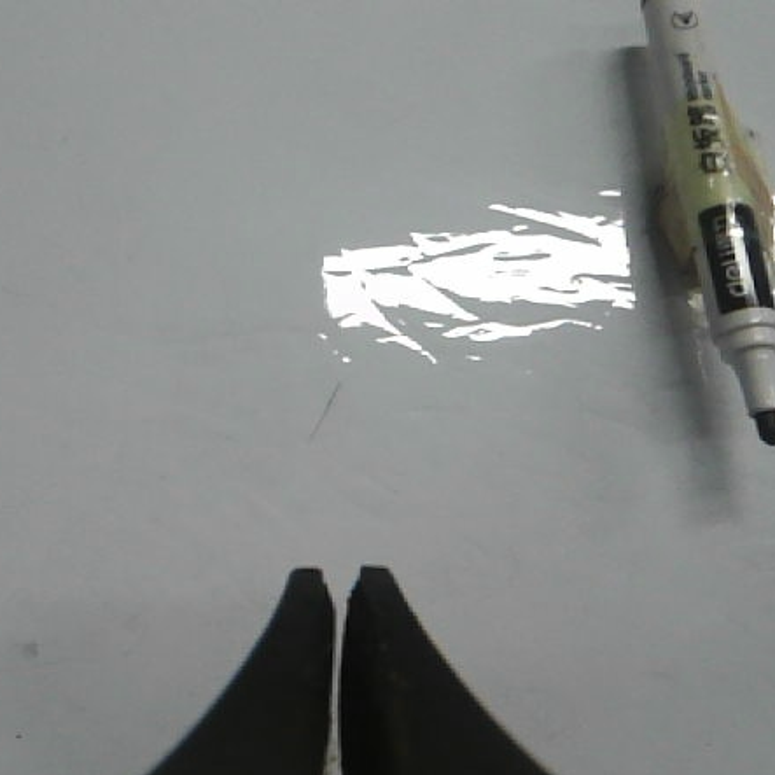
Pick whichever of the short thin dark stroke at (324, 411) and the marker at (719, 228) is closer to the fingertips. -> The short thin dark stroke.
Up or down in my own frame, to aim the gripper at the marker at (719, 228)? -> Up.
